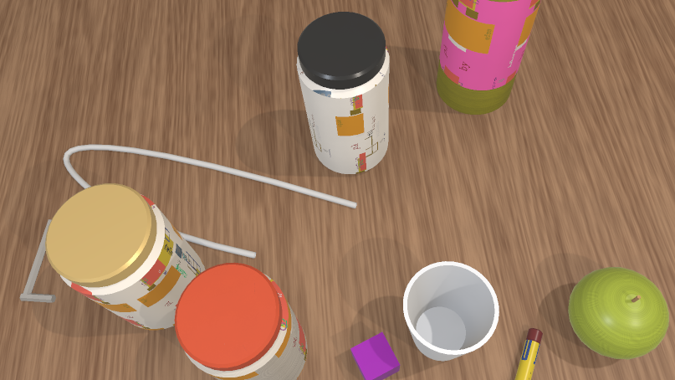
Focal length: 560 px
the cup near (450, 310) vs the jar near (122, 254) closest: The jar.
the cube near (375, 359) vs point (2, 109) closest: The cube near (375, 359).
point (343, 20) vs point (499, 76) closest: Point (343, 20).
